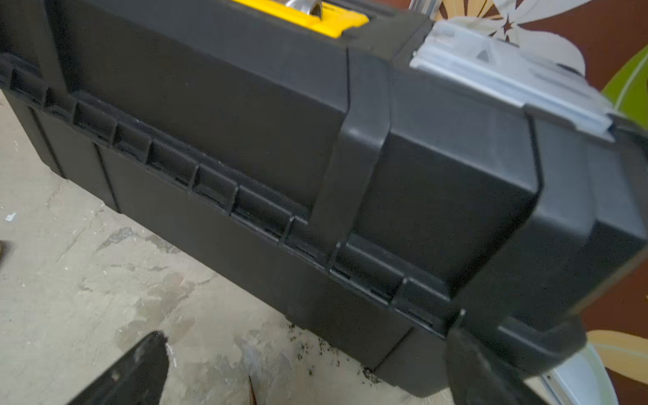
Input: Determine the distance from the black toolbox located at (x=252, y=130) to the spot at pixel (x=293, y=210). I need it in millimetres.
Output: about 42 millimeters
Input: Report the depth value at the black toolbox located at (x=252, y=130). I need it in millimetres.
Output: about 131 millimeters
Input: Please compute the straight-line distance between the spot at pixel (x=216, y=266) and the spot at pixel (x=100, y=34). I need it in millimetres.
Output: about 160 millimeters
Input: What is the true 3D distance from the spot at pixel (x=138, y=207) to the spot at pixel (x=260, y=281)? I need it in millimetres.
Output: about 112 millimeters
